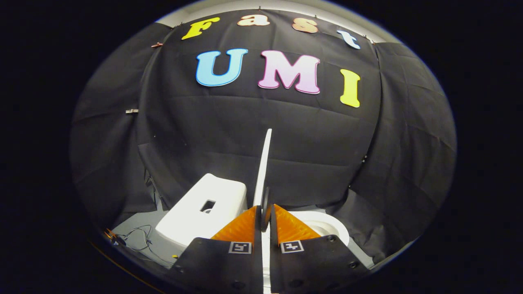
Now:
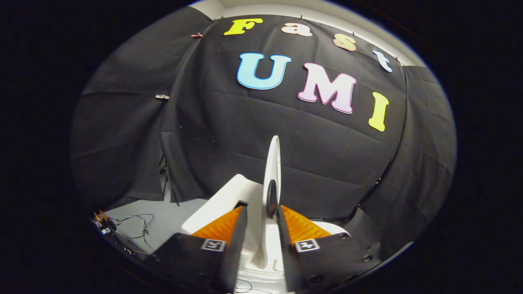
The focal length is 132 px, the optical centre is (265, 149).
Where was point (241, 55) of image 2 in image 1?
[198, 56]
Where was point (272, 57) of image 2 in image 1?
[228, 52]
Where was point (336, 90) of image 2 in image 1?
[298, 72]
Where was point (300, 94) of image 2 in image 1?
[260, 83]
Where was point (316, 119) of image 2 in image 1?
[282, 104]
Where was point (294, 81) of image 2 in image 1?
[253, 71]
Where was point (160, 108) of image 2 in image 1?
[132, 122]
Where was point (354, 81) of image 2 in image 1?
[317, 60]
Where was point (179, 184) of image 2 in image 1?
[166, 192]
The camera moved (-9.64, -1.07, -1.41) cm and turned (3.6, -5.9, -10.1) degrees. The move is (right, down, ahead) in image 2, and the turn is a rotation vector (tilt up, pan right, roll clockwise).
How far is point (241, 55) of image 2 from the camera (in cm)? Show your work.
In image 1: (198, 56)
Lens distortion: too large to triangulate
Depth by eye ≈ 65.8 cm
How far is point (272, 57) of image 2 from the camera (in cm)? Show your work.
In image 1: (228, 52)
Lens distortion: too large to triangulate
Depth by eye ≈ 64.6 cm
